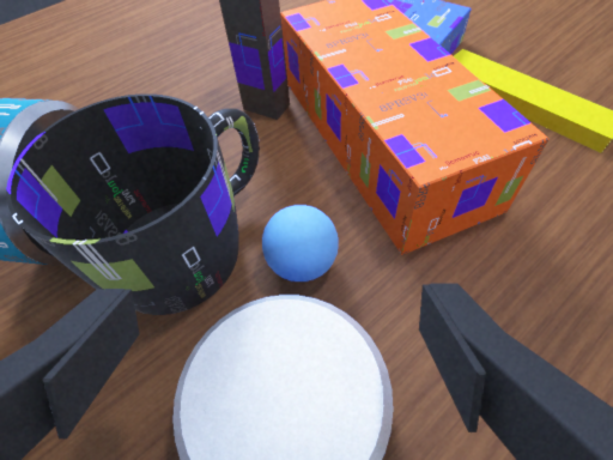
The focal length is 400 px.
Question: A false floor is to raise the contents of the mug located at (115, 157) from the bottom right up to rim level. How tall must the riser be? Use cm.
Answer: 7.6

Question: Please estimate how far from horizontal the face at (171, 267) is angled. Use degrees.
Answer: 88

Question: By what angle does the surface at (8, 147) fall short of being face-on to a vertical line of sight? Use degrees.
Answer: 48

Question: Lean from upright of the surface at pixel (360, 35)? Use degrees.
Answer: 90

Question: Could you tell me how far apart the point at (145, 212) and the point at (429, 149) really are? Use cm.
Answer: 17.1

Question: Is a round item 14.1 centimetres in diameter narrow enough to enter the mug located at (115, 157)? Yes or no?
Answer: No

